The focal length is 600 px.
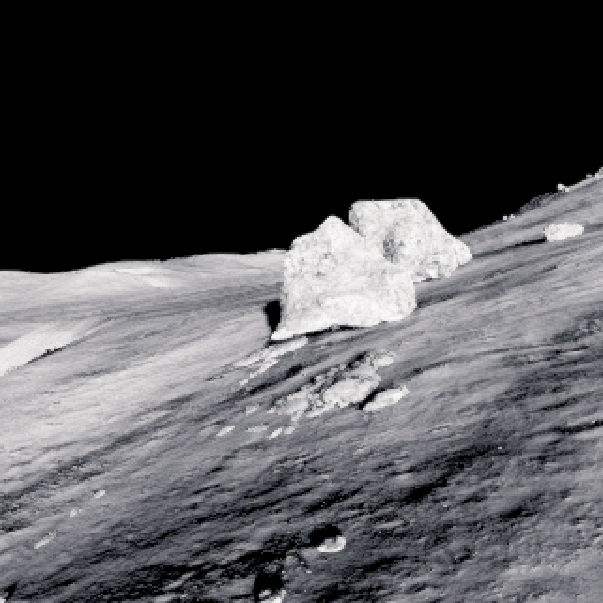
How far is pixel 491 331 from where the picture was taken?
74.2ft

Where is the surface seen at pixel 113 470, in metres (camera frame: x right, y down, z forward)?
(-7.49, 6.72, 22.82)

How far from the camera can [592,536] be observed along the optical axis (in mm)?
9431

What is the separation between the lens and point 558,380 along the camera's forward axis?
52.5 feet

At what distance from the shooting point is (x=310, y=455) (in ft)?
54.0

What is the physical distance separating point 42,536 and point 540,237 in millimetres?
46795

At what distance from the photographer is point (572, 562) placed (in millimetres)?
8933

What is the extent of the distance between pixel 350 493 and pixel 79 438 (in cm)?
2068

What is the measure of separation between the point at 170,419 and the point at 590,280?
18665mm

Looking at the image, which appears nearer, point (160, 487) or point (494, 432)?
point (494, 432)

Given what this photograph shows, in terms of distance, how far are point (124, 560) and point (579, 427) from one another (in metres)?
10.3

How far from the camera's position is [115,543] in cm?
1520

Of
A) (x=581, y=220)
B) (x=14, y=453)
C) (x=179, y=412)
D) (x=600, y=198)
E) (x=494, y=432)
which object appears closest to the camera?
(x=494, y=432)

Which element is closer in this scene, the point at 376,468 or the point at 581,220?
the point at 376,468

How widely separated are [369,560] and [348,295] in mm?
19705

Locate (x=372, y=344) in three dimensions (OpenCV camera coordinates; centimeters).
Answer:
(273, 185, 2617)

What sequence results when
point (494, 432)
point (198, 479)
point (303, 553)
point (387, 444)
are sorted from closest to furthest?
1. point (303, 553)
2. point (494, 432)
3. point (387, 444)
4. point (198, 479)

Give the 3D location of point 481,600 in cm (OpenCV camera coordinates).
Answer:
(227, 396, 858)

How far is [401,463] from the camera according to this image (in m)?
14.1

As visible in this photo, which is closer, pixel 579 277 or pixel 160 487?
pixel 160 487

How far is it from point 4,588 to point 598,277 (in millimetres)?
24808

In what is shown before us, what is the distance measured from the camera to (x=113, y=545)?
49.6 ft

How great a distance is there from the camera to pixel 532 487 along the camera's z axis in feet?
37.4
